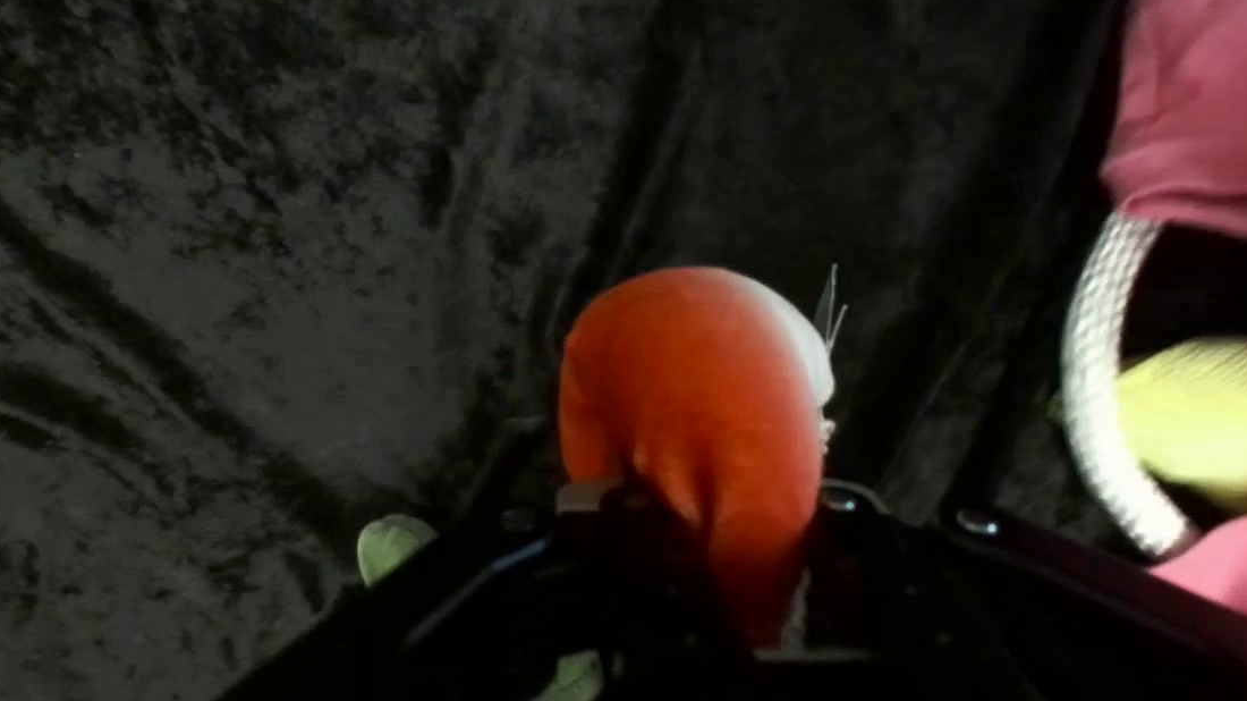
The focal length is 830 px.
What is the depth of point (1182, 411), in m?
0.24
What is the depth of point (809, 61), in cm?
23.9
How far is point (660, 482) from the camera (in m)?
0.14
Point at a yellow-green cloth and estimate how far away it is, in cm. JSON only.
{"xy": [1188, 391], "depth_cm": 23.8}
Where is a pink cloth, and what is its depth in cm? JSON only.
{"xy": [1184, 159], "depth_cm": 23.1}
